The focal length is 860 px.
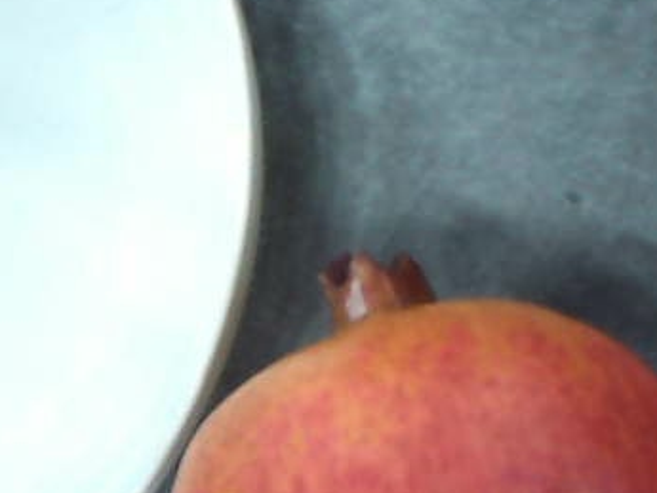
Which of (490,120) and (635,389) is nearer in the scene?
(635,389)

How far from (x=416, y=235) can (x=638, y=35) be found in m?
0.055

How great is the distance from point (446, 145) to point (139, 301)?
0.230 feet

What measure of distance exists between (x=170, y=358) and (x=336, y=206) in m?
0.044

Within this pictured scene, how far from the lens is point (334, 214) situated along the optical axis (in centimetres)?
17.4

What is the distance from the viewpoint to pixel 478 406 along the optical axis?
0.089m

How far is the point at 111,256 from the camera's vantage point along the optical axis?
0.189 m

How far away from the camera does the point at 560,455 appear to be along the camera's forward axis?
8.4 centimetres

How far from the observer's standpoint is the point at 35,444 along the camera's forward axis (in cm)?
18.9

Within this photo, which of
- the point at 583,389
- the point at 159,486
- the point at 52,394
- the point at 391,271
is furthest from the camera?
the point at 52,394

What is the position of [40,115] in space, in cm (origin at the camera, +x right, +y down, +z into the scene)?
(-6.2, -2.8, 20.4)

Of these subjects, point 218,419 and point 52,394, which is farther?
point 52,394

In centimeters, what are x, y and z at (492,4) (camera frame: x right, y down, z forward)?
(3.2, -4.7, 16.8)

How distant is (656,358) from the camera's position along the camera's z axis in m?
0.144

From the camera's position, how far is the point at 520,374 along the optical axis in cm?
9.2

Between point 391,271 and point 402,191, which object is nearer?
point 391,271

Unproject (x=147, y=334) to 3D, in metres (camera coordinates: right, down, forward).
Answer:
(-0.036, 0.018, 0.181)

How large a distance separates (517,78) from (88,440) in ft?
0.368

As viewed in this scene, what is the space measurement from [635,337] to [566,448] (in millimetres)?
68

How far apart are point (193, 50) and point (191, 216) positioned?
33mm

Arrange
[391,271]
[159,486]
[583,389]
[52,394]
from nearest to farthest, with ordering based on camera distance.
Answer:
[583,389] < [391,271] < [159,486] < [52,394]

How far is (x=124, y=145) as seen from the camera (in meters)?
0.192

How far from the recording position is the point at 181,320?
0.174 meters
